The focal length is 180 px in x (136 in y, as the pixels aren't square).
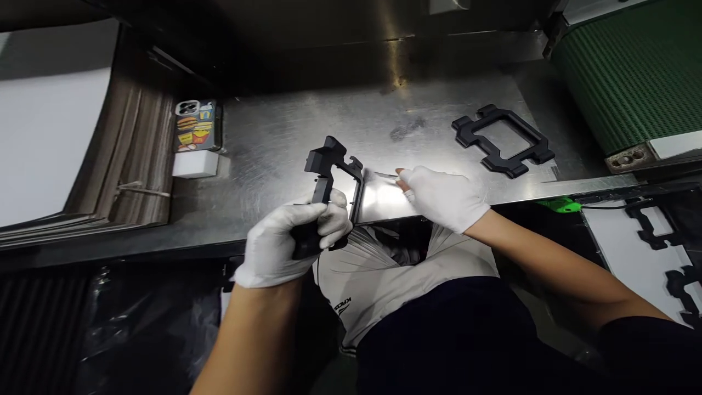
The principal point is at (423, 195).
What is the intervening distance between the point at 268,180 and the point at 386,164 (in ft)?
0.737

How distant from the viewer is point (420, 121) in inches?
14.52

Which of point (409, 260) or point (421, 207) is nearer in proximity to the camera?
point (421, 207)

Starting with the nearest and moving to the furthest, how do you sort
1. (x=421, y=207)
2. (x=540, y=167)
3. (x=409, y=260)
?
(x=421, y=207) < (x=540, y=167) < (x=409, y=260)

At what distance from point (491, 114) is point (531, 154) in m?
0.131

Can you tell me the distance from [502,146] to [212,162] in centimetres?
56.4

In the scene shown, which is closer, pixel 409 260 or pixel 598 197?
pixel 598 197

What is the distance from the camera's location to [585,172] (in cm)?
34.4

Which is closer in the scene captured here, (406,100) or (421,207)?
(421,207)

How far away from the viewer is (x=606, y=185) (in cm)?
33.8

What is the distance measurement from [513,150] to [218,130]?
59.6cm

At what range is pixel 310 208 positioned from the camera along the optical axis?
0.170 m

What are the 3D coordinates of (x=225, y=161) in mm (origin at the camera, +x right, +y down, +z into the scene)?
(-390, -90, 353)

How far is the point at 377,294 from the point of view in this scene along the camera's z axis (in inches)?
15.54

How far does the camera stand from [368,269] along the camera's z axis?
432 mm

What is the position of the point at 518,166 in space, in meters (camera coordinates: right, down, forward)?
(0.176, -0.072, 0.326)

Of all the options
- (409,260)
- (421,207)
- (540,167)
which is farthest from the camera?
(409,260)

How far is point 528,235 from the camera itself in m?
0.234

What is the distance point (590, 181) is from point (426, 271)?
1.395ft

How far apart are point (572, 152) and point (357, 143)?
428mm

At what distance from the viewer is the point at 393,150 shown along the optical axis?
0.350m

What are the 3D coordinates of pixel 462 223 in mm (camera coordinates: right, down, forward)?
(50, 44, 221)

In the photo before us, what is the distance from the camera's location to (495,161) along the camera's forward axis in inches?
12.92
